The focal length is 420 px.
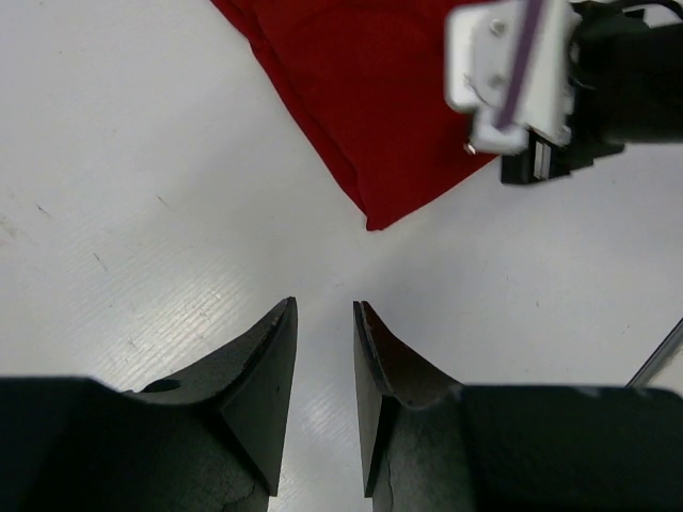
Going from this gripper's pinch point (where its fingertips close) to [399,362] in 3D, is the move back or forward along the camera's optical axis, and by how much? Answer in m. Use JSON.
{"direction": "back", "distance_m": 0.061}

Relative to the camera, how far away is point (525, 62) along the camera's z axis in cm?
17.2

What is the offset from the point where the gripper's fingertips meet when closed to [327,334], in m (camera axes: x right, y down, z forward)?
(-0.004, 0.042, 0.181)

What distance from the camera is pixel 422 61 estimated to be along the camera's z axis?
352 mm

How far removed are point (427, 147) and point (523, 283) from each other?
144mm

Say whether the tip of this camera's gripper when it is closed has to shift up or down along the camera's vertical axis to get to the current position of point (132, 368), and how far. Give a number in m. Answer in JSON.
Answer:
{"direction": "down", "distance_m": 0.063}

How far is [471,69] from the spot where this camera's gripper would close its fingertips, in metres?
0.12

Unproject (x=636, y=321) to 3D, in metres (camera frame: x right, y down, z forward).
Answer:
(0.270, 0.057, 0.376)

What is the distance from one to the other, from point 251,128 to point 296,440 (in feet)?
0.82

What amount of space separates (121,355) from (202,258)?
92mm

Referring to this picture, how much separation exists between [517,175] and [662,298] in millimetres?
267

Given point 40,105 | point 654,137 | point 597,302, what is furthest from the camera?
point 597,302

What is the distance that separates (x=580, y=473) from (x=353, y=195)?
0.32m

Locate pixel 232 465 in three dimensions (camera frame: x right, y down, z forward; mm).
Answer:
(-17, 32, 65)

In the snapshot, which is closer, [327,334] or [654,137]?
[654,137]

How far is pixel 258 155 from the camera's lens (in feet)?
1.12

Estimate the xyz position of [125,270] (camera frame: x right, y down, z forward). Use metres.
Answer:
(-0.162, 0.009, 0.314)

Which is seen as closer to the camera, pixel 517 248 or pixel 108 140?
pixel 108 140

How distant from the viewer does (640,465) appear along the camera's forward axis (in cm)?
2.9

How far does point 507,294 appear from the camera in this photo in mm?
359

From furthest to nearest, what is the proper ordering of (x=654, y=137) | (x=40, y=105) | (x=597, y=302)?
(x=597, y=302)
(x=40, y=105)
(x=654, y=137)

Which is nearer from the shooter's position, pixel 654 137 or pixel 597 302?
pixel 654 137

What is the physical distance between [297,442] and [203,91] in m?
0.29

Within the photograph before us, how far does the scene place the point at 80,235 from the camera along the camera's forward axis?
0.31m

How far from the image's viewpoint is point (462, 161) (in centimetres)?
35.4

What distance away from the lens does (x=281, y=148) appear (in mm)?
344

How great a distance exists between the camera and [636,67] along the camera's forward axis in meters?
0.19
